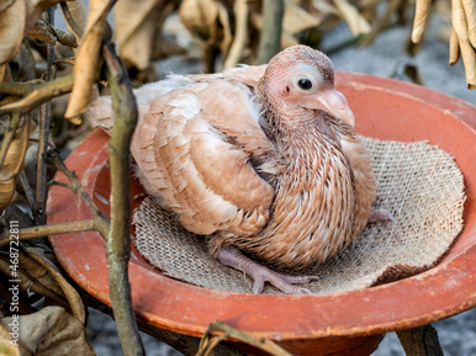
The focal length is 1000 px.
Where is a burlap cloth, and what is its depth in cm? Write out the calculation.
Pixel: (368, 258)
Edge pixels: (151, 262), (464, 201)
Apparent size = √((464 − 151)² + (262 − 201)²) = 319 px
Actual size ≈ 19.0 cm
Distance from the camera = focal length × actual size ÷ apparent size = 1000 × 19.0 ÷ 319 = 59.6 cm
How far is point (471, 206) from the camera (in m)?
0.587
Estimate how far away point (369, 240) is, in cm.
61.3
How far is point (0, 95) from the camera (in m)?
0.490
